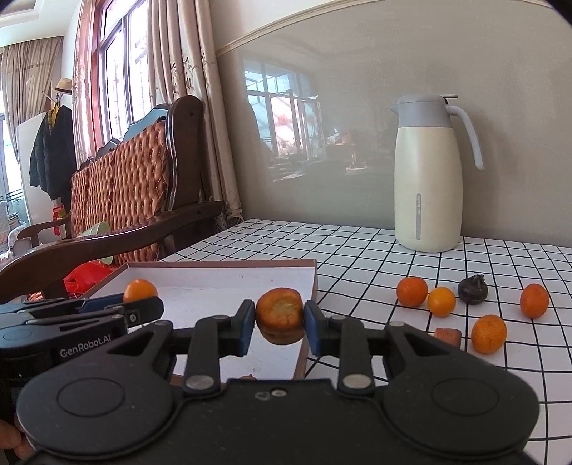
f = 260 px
measured distance the dark shrivelled fruit near x=472, y=290 to the surface at x=159, y=57 ... 110 cm
camera-to-dark shrivelled fruit near x=472, y=290 distance ... 26 cm
the surface at x=395, y=176 z distance from camera ... 44 cm
larger camera distance the surface at x=427, y=111 or the black-gridded white tabletop near x=357, y=250 ... The black-gridded white tabletop near x=357, y=250
the surface at x=320, y=269 camera distance ... 43 cm
the surface at x=412, y=91 camera depth ... 45 cm
